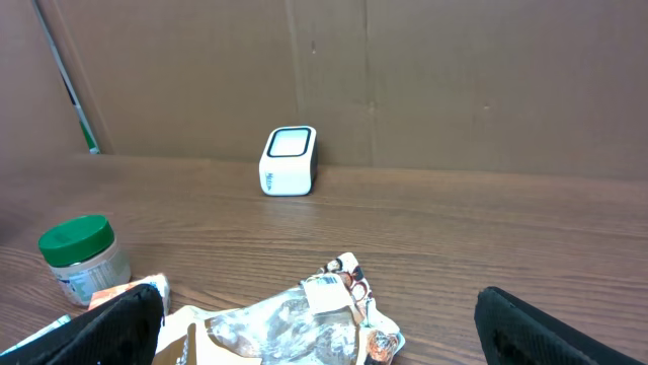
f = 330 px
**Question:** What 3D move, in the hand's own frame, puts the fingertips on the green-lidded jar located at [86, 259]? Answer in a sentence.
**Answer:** The hand-frame displacement from the fingertips to the green-lidded jar located at [86, 259] is 25.0 centimetres to the left, 14.7 centimetres down and 20.6 centimetres forward.

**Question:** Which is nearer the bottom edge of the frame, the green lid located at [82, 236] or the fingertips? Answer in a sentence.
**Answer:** The fingertips are closer to the bottom edge than the green lid located at [82, 236].

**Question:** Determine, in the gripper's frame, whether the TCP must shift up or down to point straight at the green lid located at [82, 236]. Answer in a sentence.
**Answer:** In the end effector's frame, pointing straight at the green lid located at [82, 236] requires the gripper to move down.

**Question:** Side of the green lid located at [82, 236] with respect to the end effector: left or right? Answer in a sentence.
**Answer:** The side of the gripper that the green lid located at [82, 236] is on is the left.

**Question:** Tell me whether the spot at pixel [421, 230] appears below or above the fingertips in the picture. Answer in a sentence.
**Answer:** The spot at pixel [421, 230] appears above the fingertips in the picture.

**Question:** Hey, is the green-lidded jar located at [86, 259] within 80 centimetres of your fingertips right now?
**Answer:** yes

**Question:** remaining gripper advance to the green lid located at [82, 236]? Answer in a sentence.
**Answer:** The fingertips would draw level with the green lid located at [82, 236] after a forward move of 21.9 centimetres.

